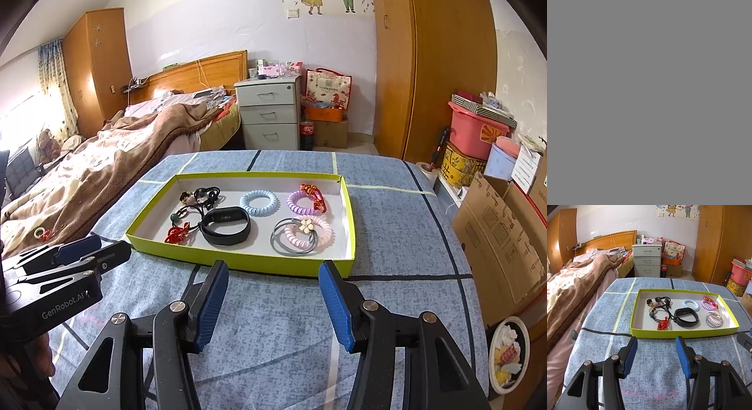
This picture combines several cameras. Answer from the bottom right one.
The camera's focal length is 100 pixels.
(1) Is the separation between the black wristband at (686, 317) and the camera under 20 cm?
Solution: No.
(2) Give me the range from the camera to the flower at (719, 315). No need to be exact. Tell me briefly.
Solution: Looks like 22 cm.
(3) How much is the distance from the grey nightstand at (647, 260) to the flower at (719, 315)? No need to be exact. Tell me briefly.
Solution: Somewhere around 124 cm.
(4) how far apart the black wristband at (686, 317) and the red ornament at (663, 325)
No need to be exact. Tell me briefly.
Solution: Just about 8 cm.
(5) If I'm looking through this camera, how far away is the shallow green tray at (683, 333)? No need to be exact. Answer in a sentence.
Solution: The shallow green tray at (683, 333) sits about 18 cm away.
